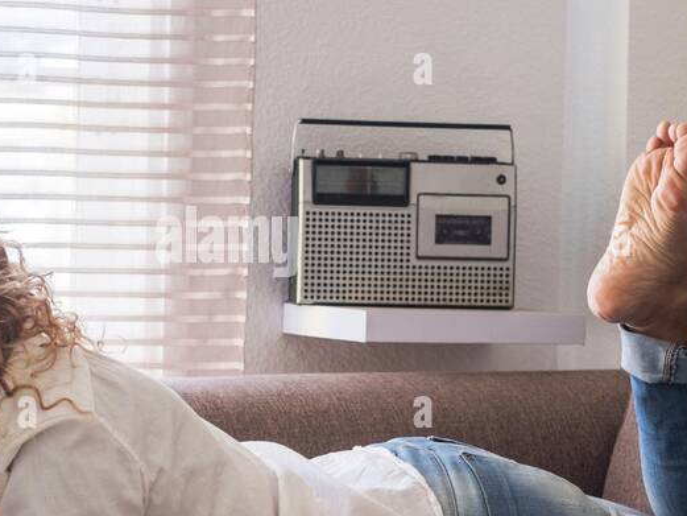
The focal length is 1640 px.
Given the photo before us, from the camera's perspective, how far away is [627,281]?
185cm

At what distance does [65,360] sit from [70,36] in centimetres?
115

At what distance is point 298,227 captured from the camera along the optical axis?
2.60 metres

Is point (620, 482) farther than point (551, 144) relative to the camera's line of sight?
No

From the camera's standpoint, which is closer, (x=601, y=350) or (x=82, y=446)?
(x=82, y=446)

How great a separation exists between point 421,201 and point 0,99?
2.23ft

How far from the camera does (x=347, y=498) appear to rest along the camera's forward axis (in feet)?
5.49

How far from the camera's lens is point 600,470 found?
224 cm

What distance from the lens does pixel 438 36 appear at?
2790 mm

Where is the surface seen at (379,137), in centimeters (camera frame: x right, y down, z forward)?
(6, -20, 269)

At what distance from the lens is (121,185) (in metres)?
2.60

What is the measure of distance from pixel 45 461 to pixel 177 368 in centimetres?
118

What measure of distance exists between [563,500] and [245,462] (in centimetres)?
35

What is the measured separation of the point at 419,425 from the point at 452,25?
0.89 meters

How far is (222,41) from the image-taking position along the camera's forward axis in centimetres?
266

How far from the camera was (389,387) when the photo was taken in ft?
7.20

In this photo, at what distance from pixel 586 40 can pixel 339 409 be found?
3.28 feet

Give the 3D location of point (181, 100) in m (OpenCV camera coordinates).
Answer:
(-0.26, -0.25, 2.64)

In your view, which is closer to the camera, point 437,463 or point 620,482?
point 437,463

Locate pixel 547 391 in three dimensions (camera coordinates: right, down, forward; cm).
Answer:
(28, 18, 228)

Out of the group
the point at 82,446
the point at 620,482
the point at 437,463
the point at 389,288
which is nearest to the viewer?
the point at 82,446

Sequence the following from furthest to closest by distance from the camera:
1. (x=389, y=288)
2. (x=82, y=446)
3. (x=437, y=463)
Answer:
1. (x=389, y=288)
2. (x=437, y=463)
3. (x=82, y=446)

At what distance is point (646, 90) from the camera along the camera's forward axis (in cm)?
277
